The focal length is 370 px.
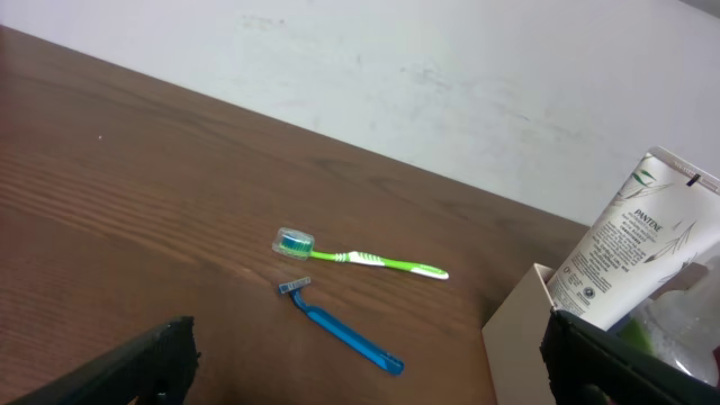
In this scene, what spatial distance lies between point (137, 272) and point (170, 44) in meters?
0.409

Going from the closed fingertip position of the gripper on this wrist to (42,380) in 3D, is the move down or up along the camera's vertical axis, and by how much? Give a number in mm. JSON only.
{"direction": "down", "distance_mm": 65}

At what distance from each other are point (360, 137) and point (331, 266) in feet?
0.985

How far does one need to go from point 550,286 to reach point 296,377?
203 mm

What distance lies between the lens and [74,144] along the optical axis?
376mm

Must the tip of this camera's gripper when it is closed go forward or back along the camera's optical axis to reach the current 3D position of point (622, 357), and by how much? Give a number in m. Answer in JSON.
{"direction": "back", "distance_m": 0.027}

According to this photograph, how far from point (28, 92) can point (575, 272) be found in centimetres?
59.5

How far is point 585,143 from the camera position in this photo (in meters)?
0.591

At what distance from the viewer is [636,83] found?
54.2cm

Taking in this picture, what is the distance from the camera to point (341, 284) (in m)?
0.342

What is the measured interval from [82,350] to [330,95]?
0.451 m

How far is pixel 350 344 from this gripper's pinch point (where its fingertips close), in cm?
20.3

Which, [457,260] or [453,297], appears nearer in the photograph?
[453,297]

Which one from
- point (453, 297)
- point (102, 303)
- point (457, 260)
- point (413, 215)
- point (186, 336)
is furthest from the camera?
point (413, 215)

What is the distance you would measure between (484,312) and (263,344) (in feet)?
0.744

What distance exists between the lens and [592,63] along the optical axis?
20.87 inches

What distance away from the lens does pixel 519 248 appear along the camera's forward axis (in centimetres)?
51.3

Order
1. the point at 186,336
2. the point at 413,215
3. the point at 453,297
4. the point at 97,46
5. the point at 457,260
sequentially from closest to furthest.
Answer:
the point at 186,336, the point at 453,297, the point at 457,260, the point at 413,215, the point at 97,46

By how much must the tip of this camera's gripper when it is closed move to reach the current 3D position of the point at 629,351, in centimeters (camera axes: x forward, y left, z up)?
(-2.5, -5.3, 0.5)

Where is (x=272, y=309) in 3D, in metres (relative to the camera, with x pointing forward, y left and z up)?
(0.292, 0.072, -0.085)

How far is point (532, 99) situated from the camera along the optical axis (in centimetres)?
55.9

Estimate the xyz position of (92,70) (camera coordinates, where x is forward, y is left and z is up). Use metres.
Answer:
(0.519, 0.389, 0.192)

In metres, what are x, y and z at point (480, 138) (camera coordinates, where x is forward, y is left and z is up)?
(0.595, -0.192, 0.105)

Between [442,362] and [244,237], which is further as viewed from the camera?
[244,237]

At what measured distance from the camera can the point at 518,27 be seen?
51.1 centimetres

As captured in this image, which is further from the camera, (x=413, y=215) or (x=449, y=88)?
(x=449, y=88)

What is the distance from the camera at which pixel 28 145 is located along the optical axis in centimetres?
35.1
